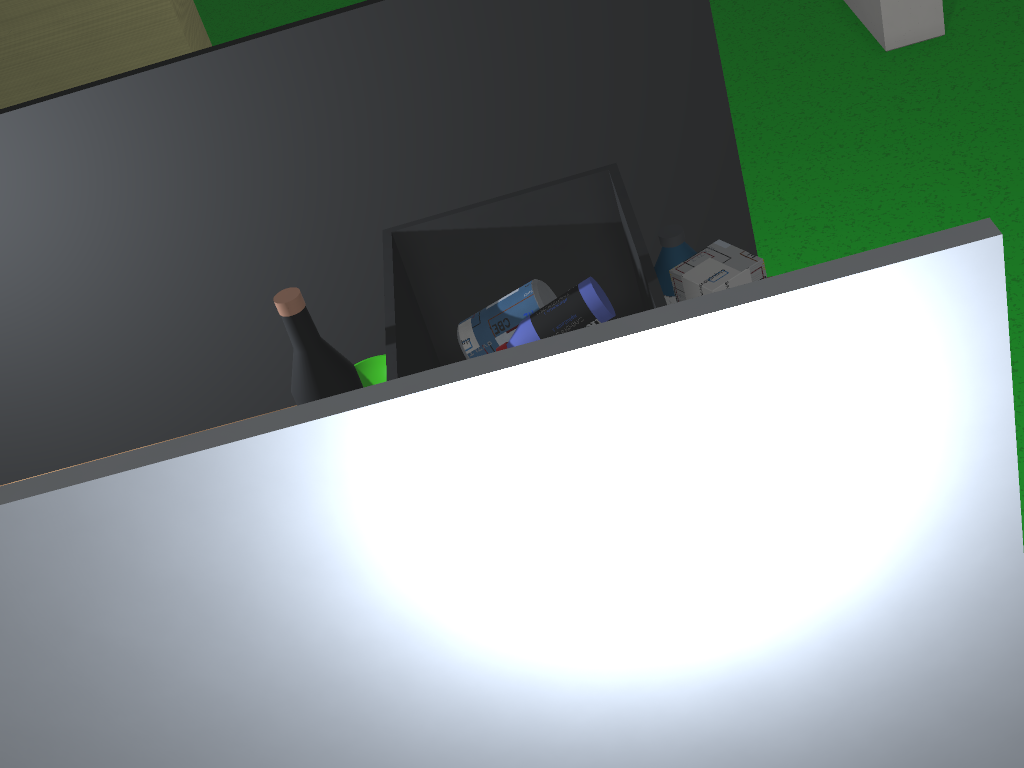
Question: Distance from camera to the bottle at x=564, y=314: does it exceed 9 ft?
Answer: No.

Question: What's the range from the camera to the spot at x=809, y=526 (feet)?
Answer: 2.9 ft.

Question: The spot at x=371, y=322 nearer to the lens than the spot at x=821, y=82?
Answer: Yes.

